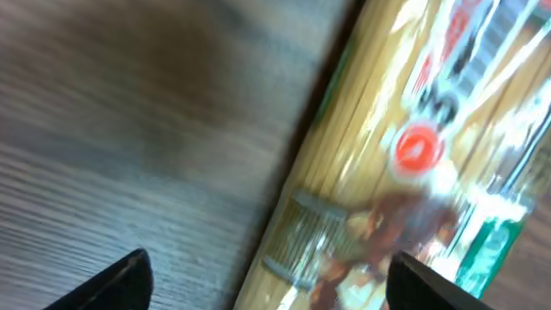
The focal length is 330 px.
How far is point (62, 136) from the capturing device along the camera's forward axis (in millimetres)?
114

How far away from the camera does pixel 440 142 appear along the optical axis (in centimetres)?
11.9

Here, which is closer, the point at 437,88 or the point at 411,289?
the point at 411,289

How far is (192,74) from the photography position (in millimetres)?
116

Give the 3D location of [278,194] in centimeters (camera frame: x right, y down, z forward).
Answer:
(0.1, 1.6, 13.5)

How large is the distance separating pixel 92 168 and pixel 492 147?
5.80 inches

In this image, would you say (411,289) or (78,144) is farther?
(78,144)

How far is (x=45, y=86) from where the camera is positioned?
0.109 m

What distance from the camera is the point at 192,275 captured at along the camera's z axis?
13.8 centimetres

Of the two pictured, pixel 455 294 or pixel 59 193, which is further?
pixel 59 193

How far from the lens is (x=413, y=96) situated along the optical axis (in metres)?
0.114

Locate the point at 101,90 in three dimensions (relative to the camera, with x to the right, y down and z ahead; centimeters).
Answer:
(-6.0, -2.2, 11.2)

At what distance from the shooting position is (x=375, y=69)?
111 mm

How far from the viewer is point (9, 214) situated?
118 mm

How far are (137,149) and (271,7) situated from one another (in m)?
0.070

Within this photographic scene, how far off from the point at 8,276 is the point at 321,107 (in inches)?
5.33

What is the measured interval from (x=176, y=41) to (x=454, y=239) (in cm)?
12.8

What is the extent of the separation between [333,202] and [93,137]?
8.9 centimetres

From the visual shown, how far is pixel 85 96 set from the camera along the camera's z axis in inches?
4.40

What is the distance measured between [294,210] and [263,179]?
1.8cm

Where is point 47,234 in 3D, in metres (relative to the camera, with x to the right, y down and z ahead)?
(-0.086, 0.030, 0.123)
